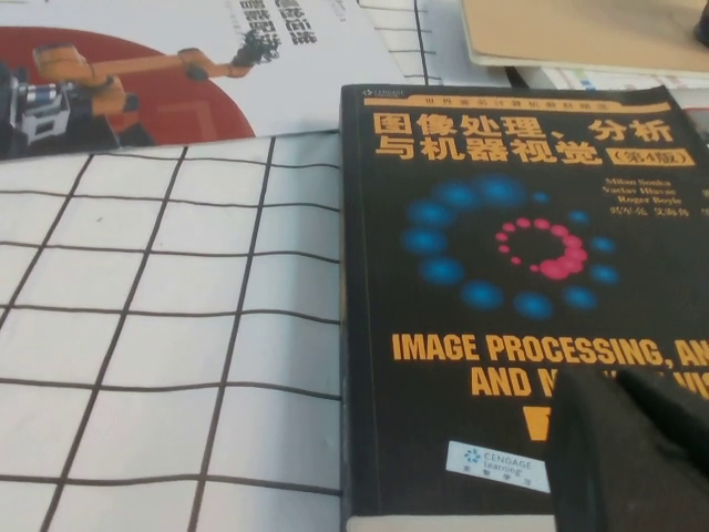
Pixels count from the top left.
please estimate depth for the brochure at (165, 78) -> The brochure at (165, 78) sits about 441 mm away.
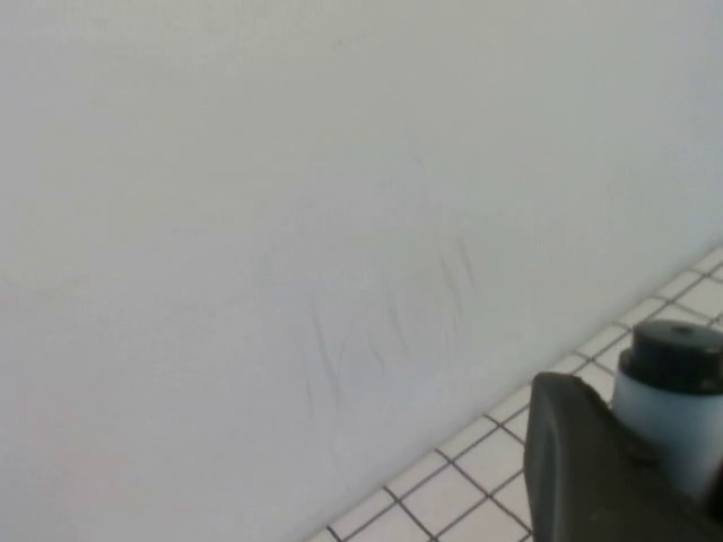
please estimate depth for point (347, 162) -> Point (347, 162) sits about 363 mm away.
